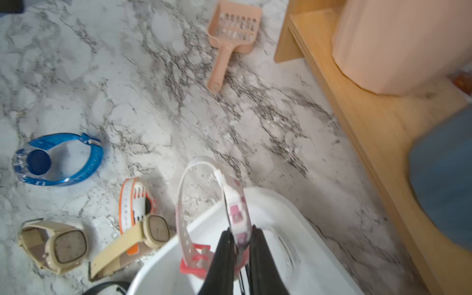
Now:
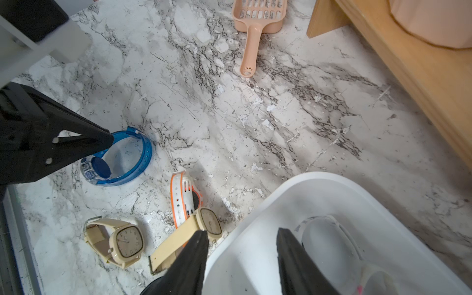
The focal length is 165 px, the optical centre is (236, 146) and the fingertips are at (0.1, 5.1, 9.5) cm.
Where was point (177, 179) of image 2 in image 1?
[129, 184]
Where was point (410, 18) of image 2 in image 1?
[343, 63]
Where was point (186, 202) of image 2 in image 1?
[136, 208]
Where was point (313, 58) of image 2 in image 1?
[277, 81]
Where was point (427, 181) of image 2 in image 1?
[357, 200]
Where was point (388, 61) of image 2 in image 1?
[327, 95]
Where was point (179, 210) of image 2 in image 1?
[126, 216]
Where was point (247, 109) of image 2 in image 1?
[211, 121]
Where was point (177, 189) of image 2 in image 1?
[127, 195]
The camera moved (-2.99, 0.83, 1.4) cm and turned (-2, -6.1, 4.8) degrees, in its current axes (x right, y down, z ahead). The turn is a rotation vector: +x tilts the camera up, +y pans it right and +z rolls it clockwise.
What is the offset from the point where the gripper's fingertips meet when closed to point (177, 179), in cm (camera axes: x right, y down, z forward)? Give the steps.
Match in image 1: (129, 184)
Lens distortion: small
Without the rotation = (129, 184) rotated by (2, 6.1, -4.8) degrees = (156, 183)
Disparity in x = 156 − 177 = -21 px
Pixels from centre = 156 − 236 = -80 px
Depth = (focal length × move right − pixels from centre × move ahead) / disparity = (165 × (-2.99) − (-80) × 1.4) / (-21) = (-493.35 − (-112)) / (-21) = -381.35 / (-21) = 18.2 cm
Right of the camera ≈ -6.5 cm
Down from the camera ≈ 3.4 cm
Offset = (right, down, depth) − fingertips = (-6.5, 3.4, 18.2) − (0.1, 5.1, 9.5) = (-6.6, -1.7, 8.7) cm
Would closing now pinch that exact spot? no
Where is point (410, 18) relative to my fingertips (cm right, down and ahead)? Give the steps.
Match in image 1: (343, 63)
Lens distortion: small
Without the rotation = (343, 63) rotated by (2, 6.1, -4.8) degrees = (364, 38)
Disparity in x = 364 − 410 = -46 px
Pixels from centre = 364 − 236 = 128 px
Depth = (focal length × move right − pixels from centre × move ahead) / disparity = (165 × (-2.99) − 128 × 1.4) / (-46) = (-493.35 − 179.2) / (-46) = -672.55 / (-46) = 14.6 cm
Right of the camera ≈ 15.4 cm
Down from the camera ≈ -10.6 cm
Offset = (right, down, depth) − fingertips = (15.4, -10.6, 14.6) − (0.1, 5.1, 9.5) = (15.3, -15.7, 5.1) cm
Would closing now pinch that exact spot? no
